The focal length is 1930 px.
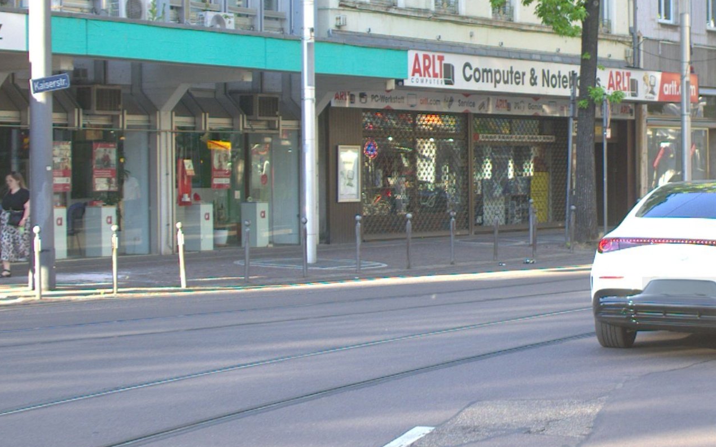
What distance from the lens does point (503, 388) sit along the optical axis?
13695mm

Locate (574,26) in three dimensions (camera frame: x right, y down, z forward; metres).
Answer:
(4.39, -3.98, 39.15)

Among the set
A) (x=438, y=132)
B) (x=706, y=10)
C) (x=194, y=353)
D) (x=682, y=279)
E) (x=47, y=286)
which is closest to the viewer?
(x=682, y=279)

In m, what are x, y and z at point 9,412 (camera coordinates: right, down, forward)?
(-2.24, 1.21, 12.50)

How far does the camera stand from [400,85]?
1499 inches

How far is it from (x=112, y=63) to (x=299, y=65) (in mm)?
3337

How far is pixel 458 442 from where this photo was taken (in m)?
11.2

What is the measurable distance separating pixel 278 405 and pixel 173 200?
2261cm

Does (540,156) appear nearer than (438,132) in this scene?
No

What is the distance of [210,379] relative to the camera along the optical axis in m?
14.6

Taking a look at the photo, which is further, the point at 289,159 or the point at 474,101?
the point at 474,101

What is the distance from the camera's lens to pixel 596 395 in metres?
13.4

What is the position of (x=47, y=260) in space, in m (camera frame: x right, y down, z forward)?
(-4.27, 0.51, 26.74)

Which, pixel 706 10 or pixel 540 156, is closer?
pixel 540 156

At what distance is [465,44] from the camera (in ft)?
143

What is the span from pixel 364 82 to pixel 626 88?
9.68 meters

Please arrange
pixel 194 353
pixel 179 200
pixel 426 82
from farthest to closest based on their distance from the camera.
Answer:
pixel 426 82 > pixel 179 200 > pixel 194 353

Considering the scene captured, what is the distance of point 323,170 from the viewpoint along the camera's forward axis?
1310 inches

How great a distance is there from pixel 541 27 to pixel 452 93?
4533mm

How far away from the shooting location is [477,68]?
1581 inches

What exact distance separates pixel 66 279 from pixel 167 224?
8.69 metres

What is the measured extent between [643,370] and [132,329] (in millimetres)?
6361

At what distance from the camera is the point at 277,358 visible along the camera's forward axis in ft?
52.3
